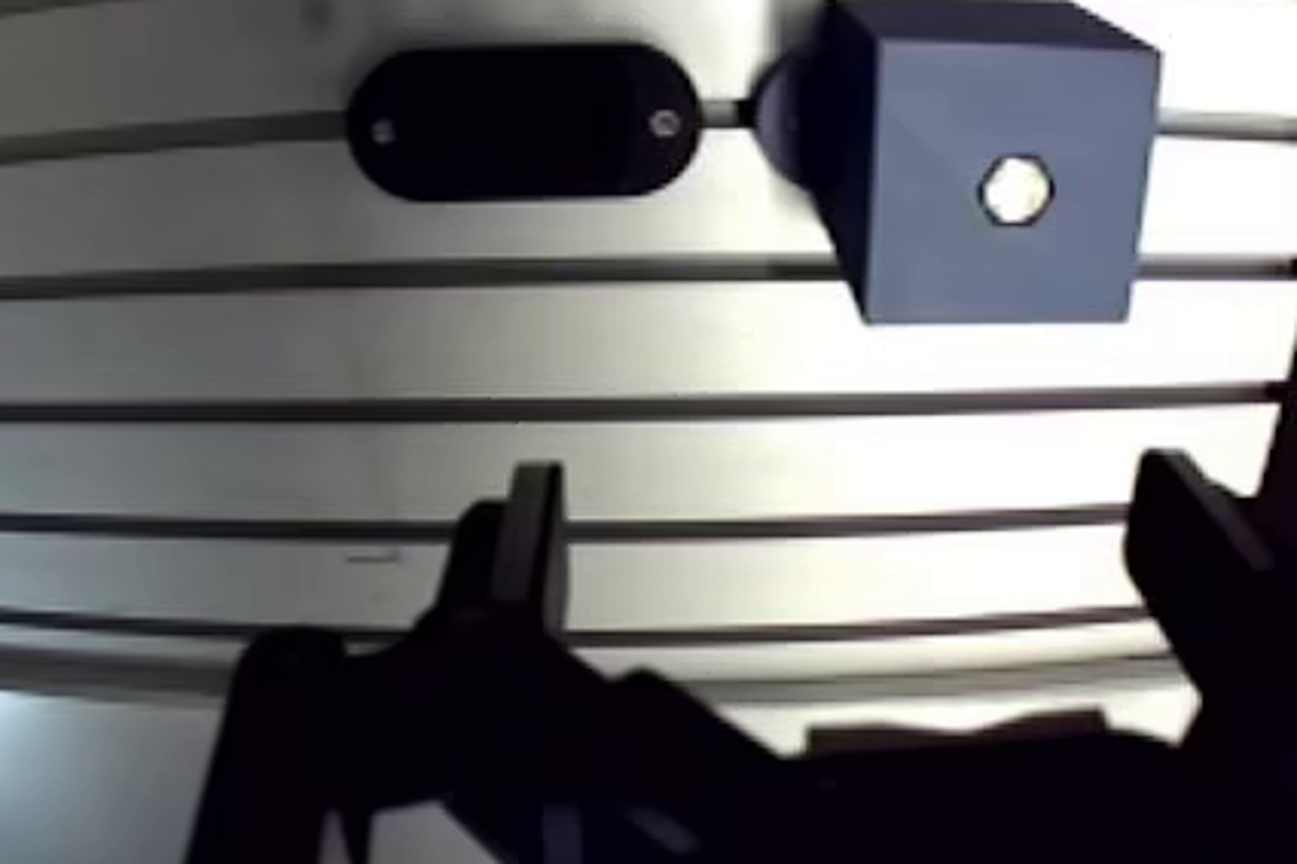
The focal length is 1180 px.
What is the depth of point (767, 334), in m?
0.376
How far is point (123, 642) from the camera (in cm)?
44.0
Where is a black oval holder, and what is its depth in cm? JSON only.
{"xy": [517, 120], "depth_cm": 33.2}
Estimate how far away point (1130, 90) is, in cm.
26.7
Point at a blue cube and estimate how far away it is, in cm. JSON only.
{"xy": [984, 163], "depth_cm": 27.6}
